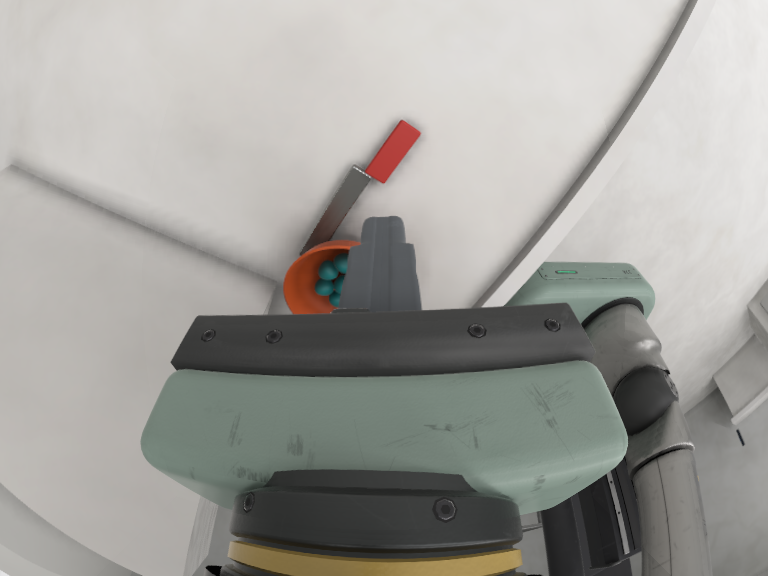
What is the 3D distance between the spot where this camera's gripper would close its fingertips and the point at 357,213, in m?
0.155

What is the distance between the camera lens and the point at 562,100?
0.218 metres

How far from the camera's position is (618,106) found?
0.209m

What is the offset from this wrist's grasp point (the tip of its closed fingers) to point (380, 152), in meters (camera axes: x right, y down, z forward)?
(-0.003, -0.091, 0.095)

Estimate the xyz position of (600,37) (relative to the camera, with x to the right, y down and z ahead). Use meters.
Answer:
(0.203, -0.235, 0.168)

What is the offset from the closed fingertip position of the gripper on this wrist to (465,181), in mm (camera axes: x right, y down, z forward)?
(79, -74, 119)

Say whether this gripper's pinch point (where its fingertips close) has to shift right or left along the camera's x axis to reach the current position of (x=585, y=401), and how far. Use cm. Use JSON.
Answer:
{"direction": "right", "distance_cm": 4.2}

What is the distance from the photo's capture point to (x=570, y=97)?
0.215 metres

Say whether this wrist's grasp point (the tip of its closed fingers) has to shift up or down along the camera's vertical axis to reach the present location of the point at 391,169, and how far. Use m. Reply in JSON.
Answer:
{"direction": "up", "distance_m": 0.079}

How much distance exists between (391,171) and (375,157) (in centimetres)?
2.0

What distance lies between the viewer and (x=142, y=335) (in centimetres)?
22.6

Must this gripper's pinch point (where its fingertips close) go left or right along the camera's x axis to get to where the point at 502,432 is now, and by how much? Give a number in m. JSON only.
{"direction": "right", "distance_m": 0.022}

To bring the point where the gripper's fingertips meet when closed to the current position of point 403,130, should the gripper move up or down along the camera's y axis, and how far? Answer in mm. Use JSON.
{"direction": "up", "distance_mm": 108}

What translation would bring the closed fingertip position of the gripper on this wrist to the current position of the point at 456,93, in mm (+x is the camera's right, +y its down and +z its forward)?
(63, -140, 65)

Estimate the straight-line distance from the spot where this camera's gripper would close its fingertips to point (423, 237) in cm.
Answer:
16.8

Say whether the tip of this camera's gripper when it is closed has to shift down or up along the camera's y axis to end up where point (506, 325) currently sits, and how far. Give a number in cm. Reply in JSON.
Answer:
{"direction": "down", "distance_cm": 3.8}

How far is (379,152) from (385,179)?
0.026 meters

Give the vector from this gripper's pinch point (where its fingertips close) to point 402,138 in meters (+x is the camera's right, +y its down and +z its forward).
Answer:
(0.016, -0.102, 0.087)

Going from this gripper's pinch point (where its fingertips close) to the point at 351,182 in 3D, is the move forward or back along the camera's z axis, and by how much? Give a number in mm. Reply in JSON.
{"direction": "forward", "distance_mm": 116}

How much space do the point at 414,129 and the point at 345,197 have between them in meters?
0.092
